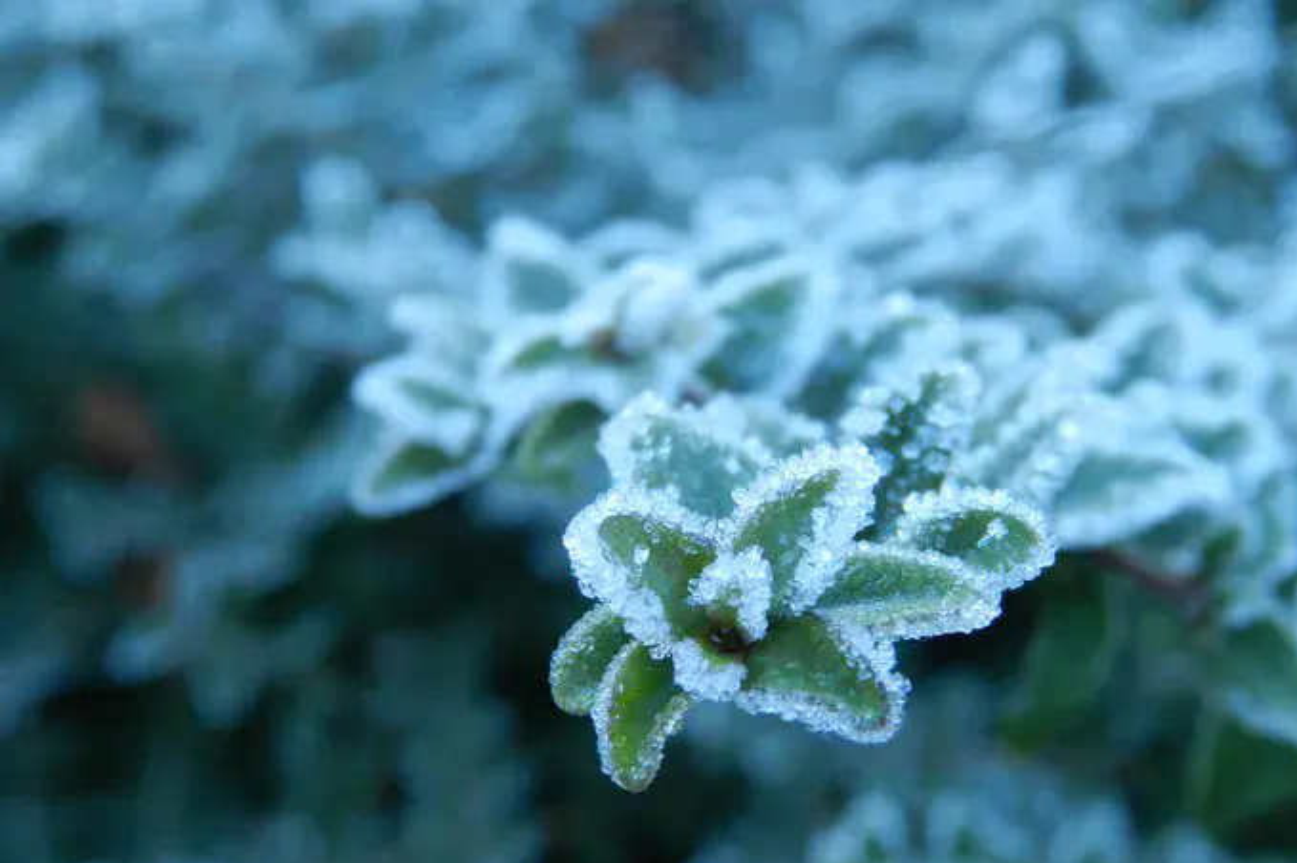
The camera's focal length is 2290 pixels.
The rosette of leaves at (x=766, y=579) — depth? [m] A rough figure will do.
0.11 meters
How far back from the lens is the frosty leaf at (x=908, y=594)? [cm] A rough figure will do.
11 centimeters
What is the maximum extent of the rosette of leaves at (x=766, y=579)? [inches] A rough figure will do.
1 inch
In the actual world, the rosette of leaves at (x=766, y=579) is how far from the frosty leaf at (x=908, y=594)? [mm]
7 millimeters
